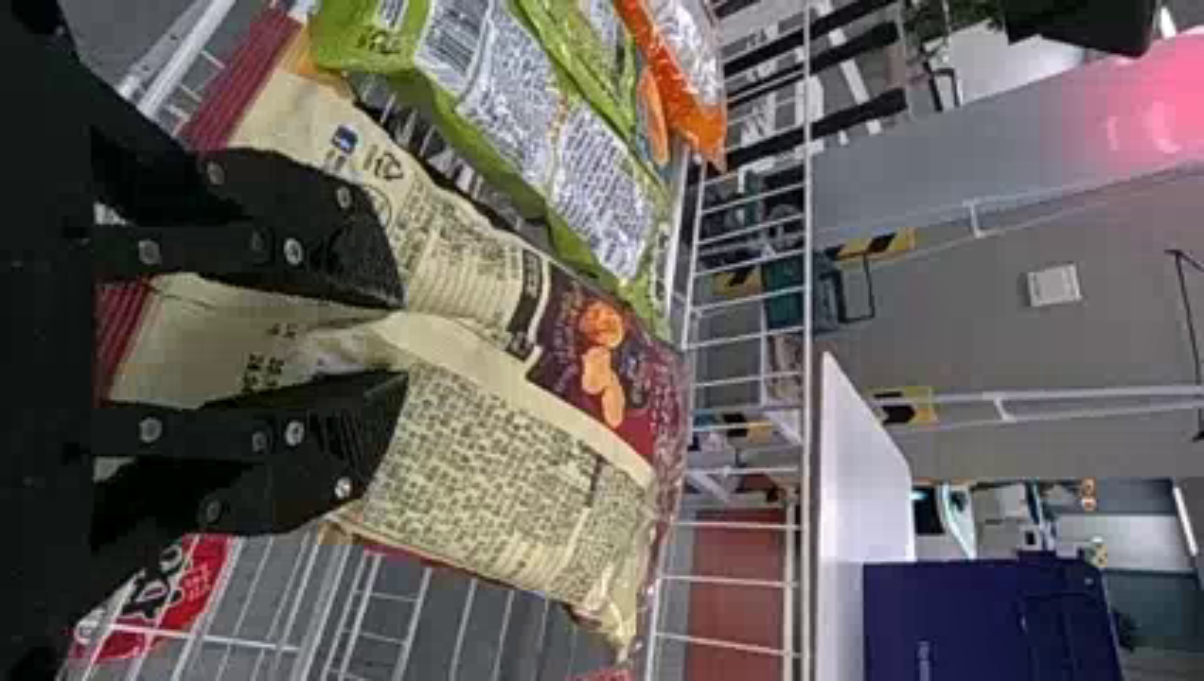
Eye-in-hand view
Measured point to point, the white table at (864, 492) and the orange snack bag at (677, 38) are 1.029 metres apart.
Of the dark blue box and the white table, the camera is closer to the dark blue box.
